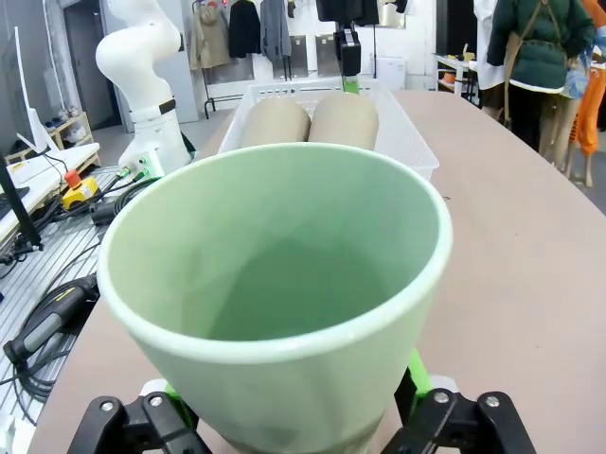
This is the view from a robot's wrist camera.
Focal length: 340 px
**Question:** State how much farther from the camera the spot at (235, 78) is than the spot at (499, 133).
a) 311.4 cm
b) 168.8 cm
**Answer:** a

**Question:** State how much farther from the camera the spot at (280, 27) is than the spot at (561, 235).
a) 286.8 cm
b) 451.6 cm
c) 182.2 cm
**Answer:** a

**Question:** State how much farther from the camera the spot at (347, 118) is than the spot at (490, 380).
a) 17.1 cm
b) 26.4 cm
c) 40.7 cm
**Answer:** a

